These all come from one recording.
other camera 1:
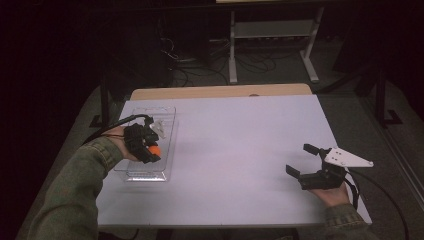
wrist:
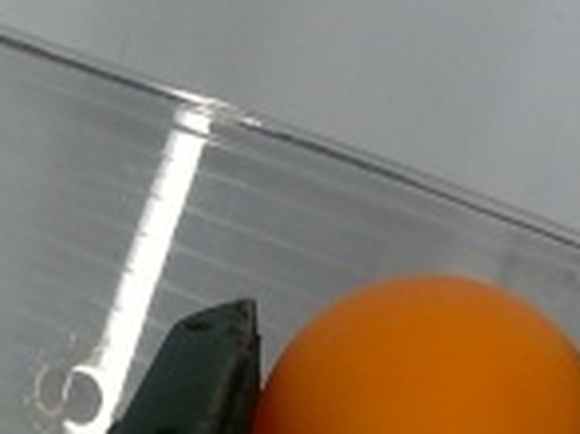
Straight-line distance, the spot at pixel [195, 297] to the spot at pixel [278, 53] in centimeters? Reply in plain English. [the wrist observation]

Between the spot at pixel [195, 297] and the spot at pixel [278, 53], the distance is 6.6 cm.

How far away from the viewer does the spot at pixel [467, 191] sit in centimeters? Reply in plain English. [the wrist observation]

The spot at pixel [467, 191] sits 20.8 cm from the camera.

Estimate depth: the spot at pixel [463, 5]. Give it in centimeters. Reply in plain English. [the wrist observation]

The distance between the lens and the spot at pixel [463, 5] is 21.1 cm.

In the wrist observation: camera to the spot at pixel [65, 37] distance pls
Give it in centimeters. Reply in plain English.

The scene depth at the spot at pixel [65, 37] is 23.4 cm.

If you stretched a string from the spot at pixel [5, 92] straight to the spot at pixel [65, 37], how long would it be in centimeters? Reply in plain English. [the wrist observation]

The spot at pixel [5, 92] and the spot at pixel [65, 37] sit about 2.2 cm from each other.

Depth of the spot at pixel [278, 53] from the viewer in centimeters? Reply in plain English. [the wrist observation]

The estimated depth of the spot at pixel [278, 53] from the camera is 22.1 cm.

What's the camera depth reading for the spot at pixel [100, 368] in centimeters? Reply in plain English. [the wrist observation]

Relative to the camera, the spot at pixel [100, 368] sits at a depth of 22.9 cm.

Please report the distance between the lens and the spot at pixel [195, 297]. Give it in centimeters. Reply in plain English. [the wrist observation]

The spot at pixel [195, 297] is at a depth of 22.4 cm.

